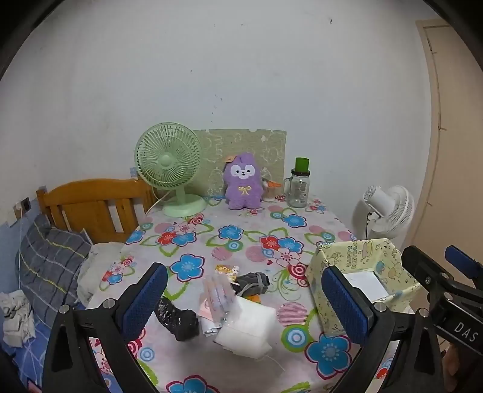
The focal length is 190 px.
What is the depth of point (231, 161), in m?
0.711
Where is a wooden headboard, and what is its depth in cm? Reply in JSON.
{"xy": [87, 197], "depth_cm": 70.9}
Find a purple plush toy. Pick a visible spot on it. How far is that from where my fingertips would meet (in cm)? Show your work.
Where the fingertips would meet: at (243, 259), depth ~ 13.1 cm
Purple plush toy: at (242, 176), depth ~ 67.8 cm
Forward = object depth - fingertip depth = 67.8 - 13.1 = 54.7 cm
Right of the fingertips ~ -0.4 cm
Down from the fingertips ~ -16.2 cm
Straight-line distance = sqrt(forward**2 + right**2 + down**2) = sqrt(54.7**2 + (-0.4)**2 + (-16.2)**2) = 57.0 cm
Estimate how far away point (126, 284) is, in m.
0.343
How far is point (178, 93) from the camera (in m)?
0.604
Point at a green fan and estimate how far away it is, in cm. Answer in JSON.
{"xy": [168, 150], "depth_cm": 49.5}
